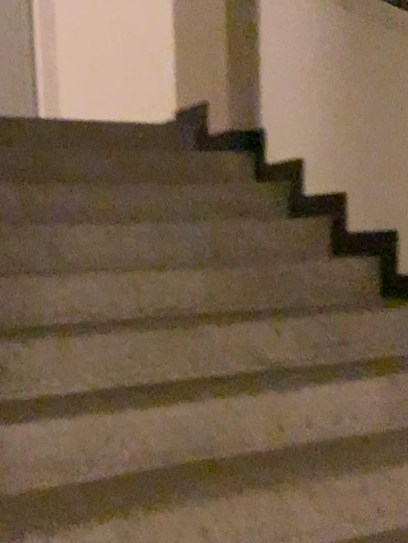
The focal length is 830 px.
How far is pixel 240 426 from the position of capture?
6.86 feet

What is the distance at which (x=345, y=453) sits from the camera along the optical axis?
7.08 feet

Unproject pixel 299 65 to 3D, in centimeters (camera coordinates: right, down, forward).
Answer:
(40, -87, 362)

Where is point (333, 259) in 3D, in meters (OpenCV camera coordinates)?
(0.48, -0.04, 3.07)

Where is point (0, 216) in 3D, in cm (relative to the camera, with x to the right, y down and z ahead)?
(-71, -19, 292)

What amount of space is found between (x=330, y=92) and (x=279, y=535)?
2.09 metres

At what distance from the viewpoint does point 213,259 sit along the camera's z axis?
2.98 meters

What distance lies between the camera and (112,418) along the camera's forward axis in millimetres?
2044

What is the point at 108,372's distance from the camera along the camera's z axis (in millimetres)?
2260

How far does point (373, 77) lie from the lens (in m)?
3.16

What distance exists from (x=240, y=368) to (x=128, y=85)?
288 centimetres

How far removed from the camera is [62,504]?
1.79m

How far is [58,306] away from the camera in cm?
253

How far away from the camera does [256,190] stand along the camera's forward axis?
3643 mm

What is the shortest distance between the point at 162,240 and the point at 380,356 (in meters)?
0.92
